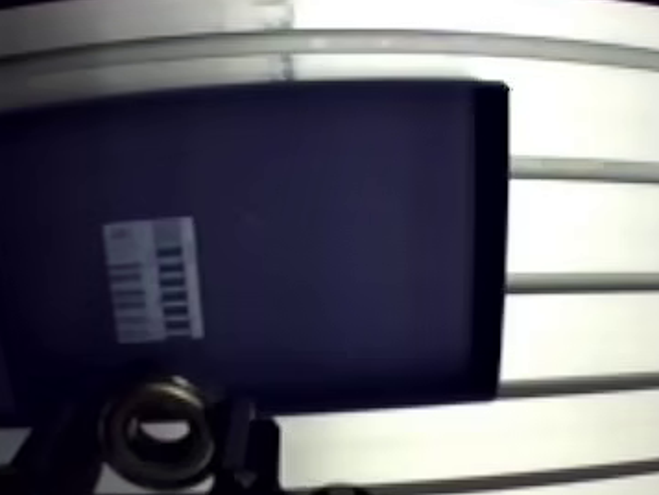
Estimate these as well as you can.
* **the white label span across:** 3.6 cm
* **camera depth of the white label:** 27.1 cm
